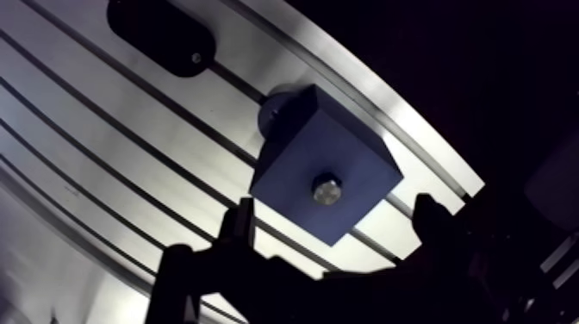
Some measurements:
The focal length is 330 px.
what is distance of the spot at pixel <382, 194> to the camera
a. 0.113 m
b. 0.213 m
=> b. 0.213 m
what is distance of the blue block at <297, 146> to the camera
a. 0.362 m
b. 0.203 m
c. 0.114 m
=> b. 0.203 m
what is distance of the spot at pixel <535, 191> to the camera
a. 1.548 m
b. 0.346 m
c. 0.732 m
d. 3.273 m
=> c. 0.732 m
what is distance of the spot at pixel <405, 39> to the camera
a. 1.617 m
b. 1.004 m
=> b. 1.004 m
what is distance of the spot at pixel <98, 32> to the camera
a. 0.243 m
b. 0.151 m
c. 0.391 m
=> a. 0.243 m
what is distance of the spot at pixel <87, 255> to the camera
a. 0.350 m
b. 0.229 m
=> a. 0.350 m
